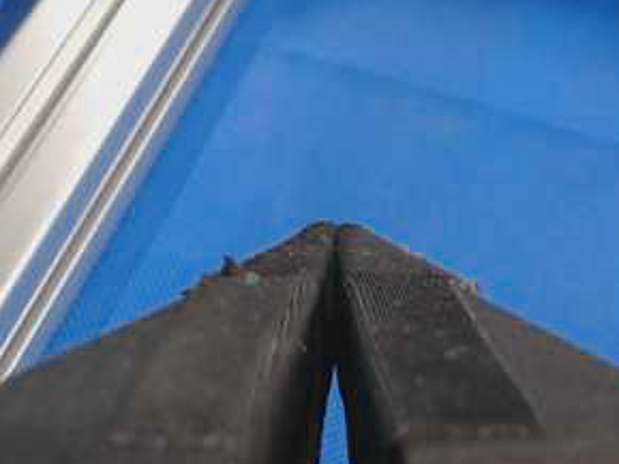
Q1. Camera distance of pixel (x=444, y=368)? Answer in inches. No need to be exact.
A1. about 4 in

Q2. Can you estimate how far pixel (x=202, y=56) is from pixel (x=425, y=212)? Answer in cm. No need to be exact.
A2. about 6 cm

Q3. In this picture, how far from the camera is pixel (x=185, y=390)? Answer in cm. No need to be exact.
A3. about 9 cm

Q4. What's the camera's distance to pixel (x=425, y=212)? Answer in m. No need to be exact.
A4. about 0.27 m

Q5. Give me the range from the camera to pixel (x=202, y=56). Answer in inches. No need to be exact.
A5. about 11 in

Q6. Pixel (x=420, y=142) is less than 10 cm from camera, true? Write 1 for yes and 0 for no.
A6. 0

